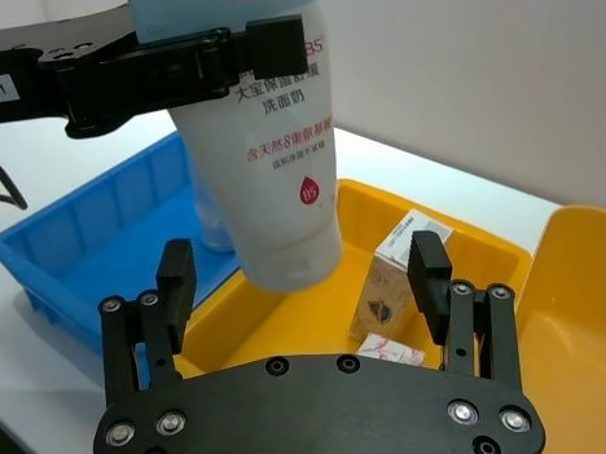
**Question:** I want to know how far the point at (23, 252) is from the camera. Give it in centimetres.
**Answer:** 41.2 centimetres

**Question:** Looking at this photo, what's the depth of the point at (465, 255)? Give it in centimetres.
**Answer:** 43.0 centimetres

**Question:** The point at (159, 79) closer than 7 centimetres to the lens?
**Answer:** no

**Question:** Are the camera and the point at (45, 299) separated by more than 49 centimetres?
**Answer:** no

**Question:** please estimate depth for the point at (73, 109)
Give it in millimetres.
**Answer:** 147 millimetres

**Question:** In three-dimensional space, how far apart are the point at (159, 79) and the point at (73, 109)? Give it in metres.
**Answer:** 0.028 metres

